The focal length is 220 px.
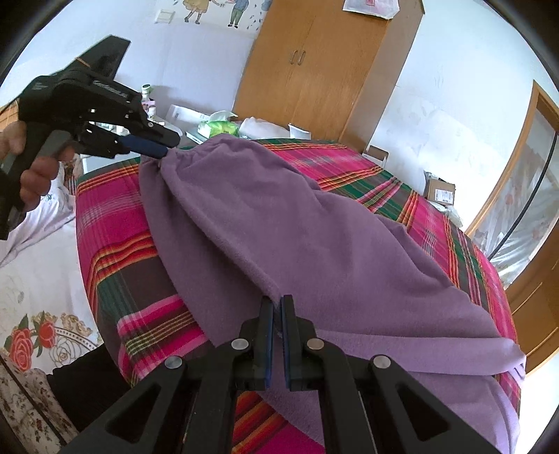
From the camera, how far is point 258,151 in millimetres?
249

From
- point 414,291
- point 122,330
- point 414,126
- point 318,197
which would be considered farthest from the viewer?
point 414,126

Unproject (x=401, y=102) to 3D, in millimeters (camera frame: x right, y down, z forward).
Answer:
(869, -990, 1055)

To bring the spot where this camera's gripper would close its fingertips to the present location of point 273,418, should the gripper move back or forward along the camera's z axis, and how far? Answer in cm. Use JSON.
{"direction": "back", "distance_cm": 3.8}

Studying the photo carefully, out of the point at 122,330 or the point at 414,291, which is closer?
the point at 122,330

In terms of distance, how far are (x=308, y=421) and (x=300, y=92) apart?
1.272m

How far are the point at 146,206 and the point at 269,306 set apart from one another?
14.6cm

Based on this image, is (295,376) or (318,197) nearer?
(295,376)

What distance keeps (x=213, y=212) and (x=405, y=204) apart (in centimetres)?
43.8

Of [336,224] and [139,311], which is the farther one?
[336,224]

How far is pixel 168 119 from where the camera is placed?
2.944ft

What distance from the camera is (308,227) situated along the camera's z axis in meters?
0.189

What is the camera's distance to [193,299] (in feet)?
0.420

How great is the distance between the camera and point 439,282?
0.171 metres

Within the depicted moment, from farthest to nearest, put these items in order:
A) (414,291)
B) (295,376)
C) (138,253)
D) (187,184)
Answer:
(187,184), (414,291), (138,253), (295,376)

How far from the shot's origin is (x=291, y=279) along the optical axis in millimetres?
150

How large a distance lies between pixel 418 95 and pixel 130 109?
164.2 cm

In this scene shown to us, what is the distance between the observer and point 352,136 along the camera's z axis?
1.063 m

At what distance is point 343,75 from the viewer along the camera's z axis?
774 millimetres

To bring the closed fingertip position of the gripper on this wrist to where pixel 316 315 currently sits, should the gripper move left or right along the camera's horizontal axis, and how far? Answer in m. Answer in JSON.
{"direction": "right", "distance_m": 0.025}

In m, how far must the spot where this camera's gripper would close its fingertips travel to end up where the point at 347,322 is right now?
0.052

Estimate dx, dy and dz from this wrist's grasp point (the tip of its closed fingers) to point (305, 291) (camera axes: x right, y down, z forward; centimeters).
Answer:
(1.8, -0.4, 1.5)

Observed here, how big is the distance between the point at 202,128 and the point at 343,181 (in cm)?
60.9

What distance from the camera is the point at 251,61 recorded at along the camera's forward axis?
40.09 inches

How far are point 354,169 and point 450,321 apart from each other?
41.6 cm

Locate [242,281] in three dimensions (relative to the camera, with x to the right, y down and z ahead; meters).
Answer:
(-0.023, 0.025, 0.140)

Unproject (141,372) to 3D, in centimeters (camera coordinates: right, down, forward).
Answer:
(-7.6, 7.2, 8.7)
